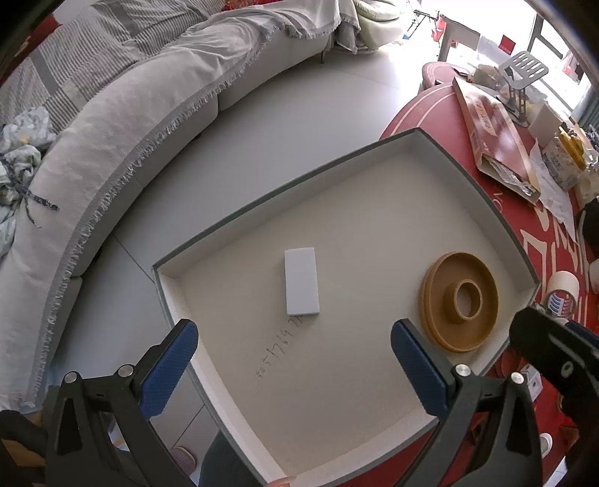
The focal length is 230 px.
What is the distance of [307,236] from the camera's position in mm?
186

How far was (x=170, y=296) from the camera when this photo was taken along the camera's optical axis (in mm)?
160

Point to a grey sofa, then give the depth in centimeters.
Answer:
(131, 130), 42.2 centimeters

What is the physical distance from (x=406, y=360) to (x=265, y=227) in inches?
5.78

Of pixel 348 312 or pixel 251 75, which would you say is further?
pixel 251 75

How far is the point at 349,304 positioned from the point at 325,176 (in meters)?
0.10

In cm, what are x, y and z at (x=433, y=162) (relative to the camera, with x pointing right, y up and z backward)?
(14.3, 9.6, -19.0)

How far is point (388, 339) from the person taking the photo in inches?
5.97

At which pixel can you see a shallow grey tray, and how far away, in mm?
(285,190), 171 mm

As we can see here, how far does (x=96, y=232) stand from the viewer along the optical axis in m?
0.49

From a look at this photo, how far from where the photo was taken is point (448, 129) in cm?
23.2

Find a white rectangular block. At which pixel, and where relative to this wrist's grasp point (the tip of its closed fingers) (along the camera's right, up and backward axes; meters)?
(301, 286), offset (0.006, 0.013, -0.031)

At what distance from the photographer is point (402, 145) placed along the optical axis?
0.642 feet

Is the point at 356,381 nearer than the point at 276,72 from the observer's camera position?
Yes

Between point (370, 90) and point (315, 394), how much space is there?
1.32 meters

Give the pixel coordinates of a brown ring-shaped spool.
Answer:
(460,299)

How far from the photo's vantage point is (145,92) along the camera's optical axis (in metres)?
0.40

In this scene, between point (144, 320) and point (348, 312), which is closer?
point (348, 312)

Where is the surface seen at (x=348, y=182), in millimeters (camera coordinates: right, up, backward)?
(50, 68, -201)

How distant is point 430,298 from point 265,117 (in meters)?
1.00

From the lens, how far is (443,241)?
174 mm
